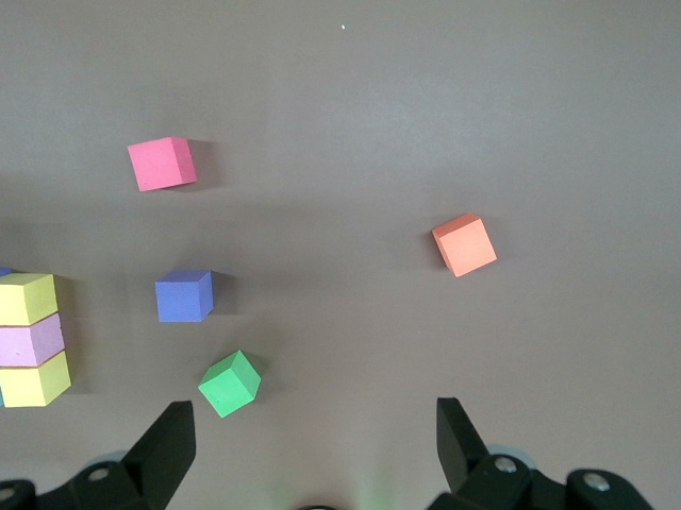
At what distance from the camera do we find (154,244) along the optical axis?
0.610 meters

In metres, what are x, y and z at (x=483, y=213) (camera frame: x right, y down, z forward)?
(0.205, -0.064, 0.600)

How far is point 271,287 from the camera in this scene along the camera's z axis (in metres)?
0.626

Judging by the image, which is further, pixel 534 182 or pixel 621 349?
pixel 621 349

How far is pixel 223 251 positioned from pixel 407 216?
27.5cm

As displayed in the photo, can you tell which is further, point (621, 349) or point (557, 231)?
point (621, 349)

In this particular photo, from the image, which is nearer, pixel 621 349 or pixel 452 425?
pixel 452 425

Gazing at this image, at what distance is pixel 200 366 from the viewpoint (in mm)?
656

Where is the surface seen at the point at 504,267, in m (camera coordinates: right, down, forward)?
(0.244, 0.016, 0.618)

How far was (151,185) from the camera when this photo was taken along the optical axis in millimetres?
533

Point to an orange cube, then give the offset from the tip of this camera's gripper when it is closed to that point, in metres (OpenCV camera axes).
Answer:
(464, 244), offset (0.173, -0.076, 0.386)

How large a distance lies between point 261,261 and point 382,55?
336 mm

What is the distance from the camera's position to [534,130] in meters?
0.573

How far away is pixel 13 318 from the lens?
574 mm

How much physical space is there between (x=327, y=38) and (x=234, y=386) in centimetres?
50.0

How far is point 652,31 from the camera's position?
0.543 meters

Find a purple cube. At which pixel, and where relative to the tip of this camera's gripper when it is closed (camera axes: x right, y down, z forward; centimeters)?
(184,295), offset (-20.7, -0.6, 40.0)

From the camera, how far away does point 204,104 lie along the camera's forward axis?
0.565m

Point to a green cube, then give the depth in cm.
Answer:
(230, 385), 59.4 cm

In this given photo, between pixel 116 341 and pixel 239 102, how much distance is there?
0.417 m
